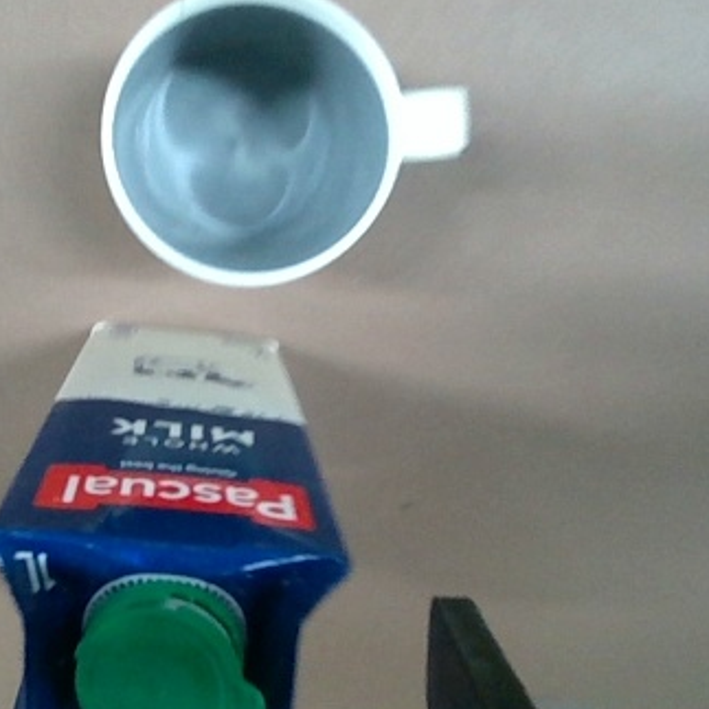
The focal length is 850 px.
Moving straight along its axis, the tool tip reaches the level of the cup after 165 mm.
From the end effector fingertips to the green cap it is 16 mm.
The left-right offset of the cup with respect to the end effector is 21 mm right.
